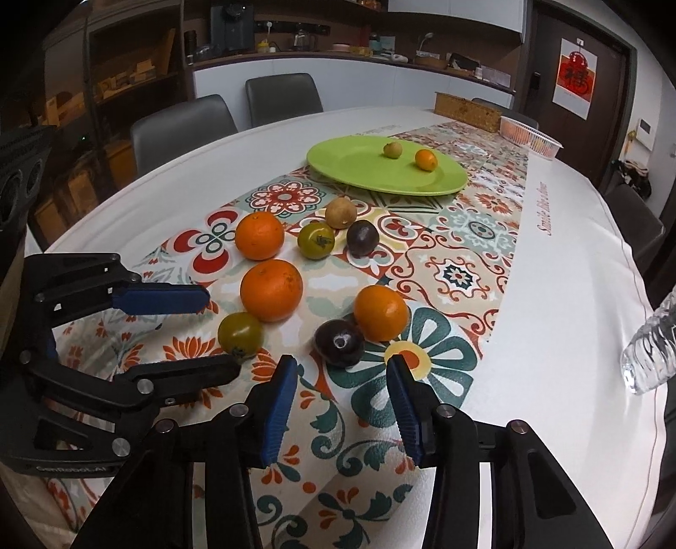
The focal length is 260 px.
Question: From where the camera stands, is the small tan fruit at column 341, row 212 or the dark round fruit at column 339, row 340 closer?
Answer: dark round fruit

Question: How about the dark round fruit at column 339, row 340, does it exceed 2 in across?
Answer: No

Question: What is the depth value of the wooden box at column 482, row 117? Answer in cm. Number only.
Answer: 69.4

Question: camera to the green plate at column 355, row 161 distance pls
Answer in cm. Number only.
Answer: 34.2

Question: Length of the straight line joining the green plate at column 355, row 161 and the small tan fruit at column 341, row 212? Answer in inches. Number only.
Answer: 6.9

